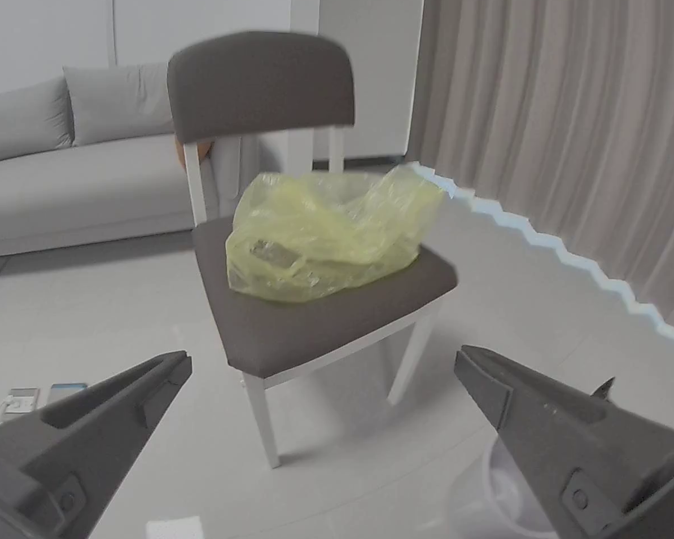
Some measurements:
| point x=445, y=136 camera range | 182.0 centimetres. |
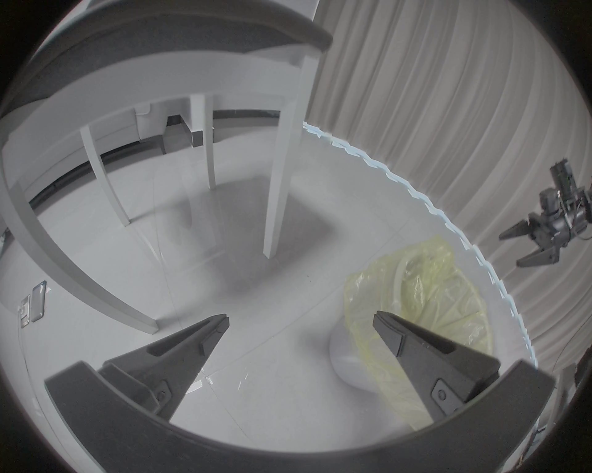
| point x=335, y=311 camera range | 36.4 centimetres. |
